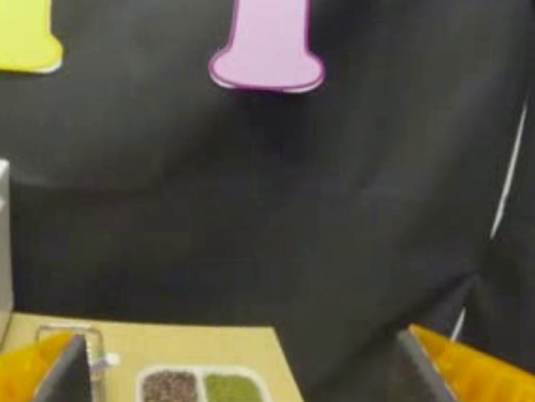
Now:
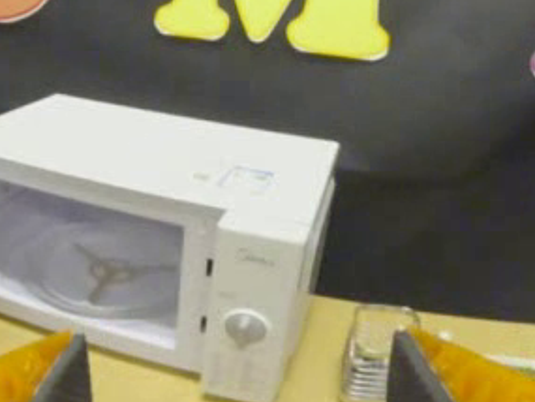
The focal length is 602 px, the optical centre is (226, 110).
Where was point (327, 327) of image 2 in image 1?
[21, 349]
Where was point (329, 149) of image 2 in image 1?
out of view
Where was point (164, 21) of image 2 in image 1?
out of view
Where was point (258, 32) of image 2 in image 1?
out of view
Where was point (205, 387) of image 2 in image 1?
out of view
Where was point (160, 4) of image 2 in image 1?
out of view
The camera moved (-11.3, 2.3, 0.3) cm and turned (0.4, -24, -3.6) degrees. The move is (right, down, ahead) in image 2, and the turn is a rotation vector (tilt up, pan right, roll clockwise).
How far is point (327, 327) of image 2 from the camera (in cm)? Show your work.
In image 1: (21, 349)
Lens distortion: too large to triangulate
Estimated depth: about 72.4 cm
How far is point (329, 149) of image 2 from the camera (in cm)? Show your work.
In image 1: out of view, so can't triangulate
Estimated depth: about 74.7 cm
